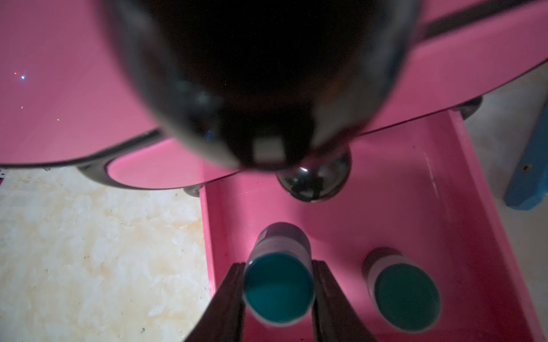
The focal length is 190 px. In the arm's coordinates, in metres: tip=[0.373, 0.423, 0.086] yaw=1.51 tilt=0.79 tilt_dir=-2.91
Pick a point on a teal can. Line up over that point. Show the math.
Teal can: pixel (278, 288)
Spot straight below the gripper: (276, 277)
Gap right in the picture ≈ 0.006 m
Gap up in the picture ≈ -0.001 m
Picture right, in the arm's axes = (cos(yaw), sin(yaw)) = (cos(1.51), sin(1.51)) = (0.061, 0.998)
Picture up, in the arm's axes = (-sin(yaw), cos(yaw)) = (-0.998, 0.061)
Move = gap right · picture right + gap up · picture up = 0.006 · (0.061, 0.998) + (-0.001) · (-0.998, 0.061) = (0.001, 0.006) m
Target = tip + move = (0.373, 0.423) + (0.001, 0.006) = (0.374, 0.429) m
Distance to move = √(0.001² + 0.006²) = 0.006 m
Lined up before moving (within 0.02 m)? 0.006 < 0.02, so yes
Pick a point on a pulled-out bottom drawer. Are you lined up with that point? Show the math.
Pulled-out bottom drawer: pixel (415, 213)
Spot straight below the gripper: (276, 277)
Gap right in the picture ≈ 0.085 m
Gap up in the picture ≈ 0.032 m
Picture right, in the arm's axes = (cos(yaw), sin(yaw)) = (cos(1.51), sin(1.51)) = (0.061, 0.998)
Picture up, in the arm's axes = (-sin(yaw), cos(yaw)) = (-0.998, 0.061)
Move = gap right · picture right + gap up · picture up = 0.085 · (0.061, 0.998) + 0.032 · (-0.998, 0.061) = (-0.027, 0.087) m
Target = tip + move = (0.373, 0.423) + (-0.027, 0.087) = (0.346, 0.510) m
Distance to move = √((-0.027)² + 0.087²) = 0.091 m
Lined up (within 0.02 m)? 0.091 ≥ 0.02, so no
